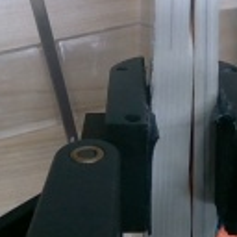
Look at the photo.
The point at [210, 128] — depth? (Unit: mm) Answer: Approx. 93 mm.
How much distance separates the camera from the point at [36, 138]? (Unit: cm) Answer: Approx. 22.7 cm.
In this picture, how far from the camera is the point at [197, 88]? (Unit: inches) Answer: Approx. 3.6 in.
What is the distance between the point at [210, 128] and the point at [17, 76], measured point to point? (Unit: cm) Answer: Approx. 15.1 cm.
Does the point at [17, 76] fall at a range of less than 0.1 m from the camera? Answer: Nope.
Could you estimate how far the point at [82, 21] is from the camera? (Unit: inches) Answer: Approx. 8.7 in.
